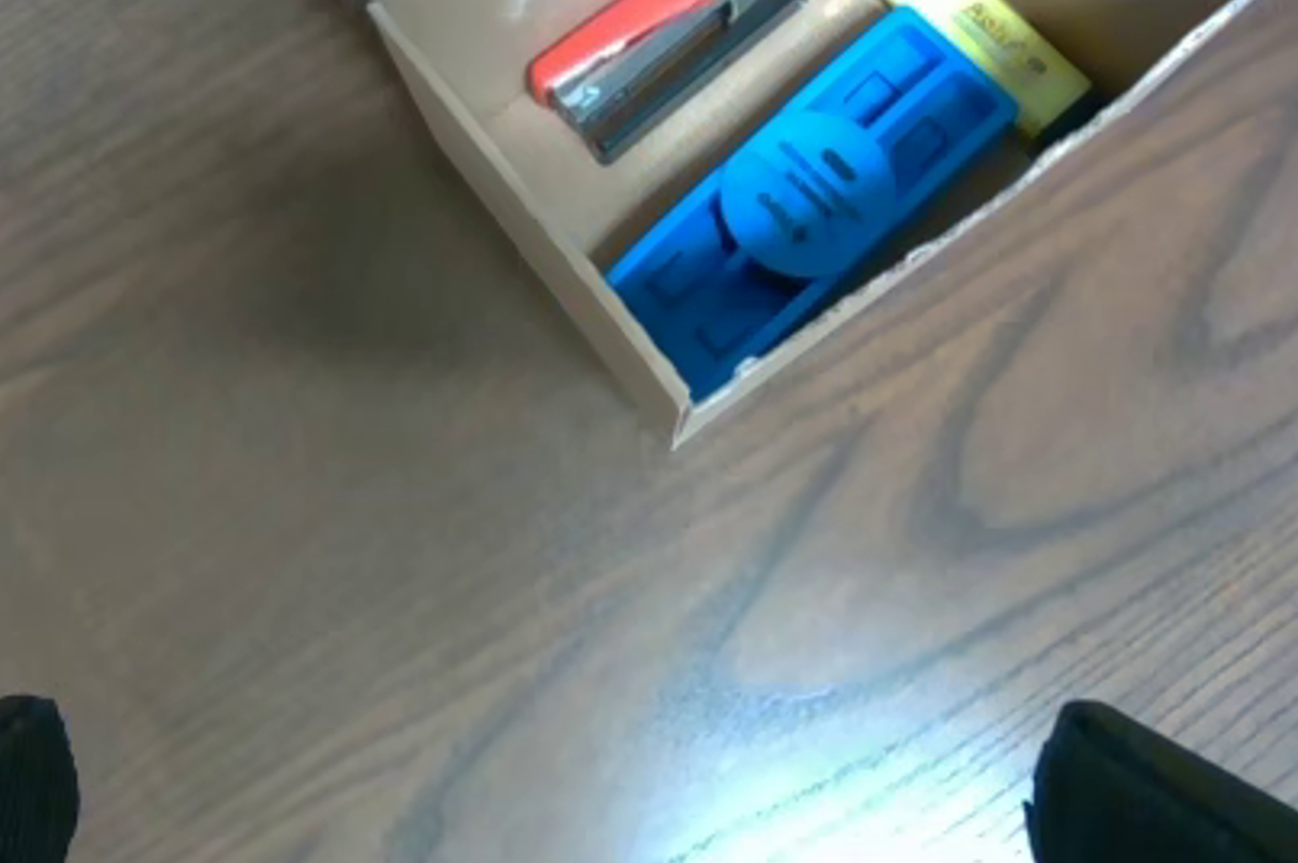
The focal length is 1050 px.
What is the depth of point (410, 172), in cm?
36.4
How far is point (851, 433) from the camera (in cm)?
33.6
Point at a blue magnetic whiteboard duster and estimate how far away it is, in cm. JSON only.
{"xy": [745, 259], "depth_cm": 32.2}
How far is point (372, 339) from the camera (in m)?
0.355
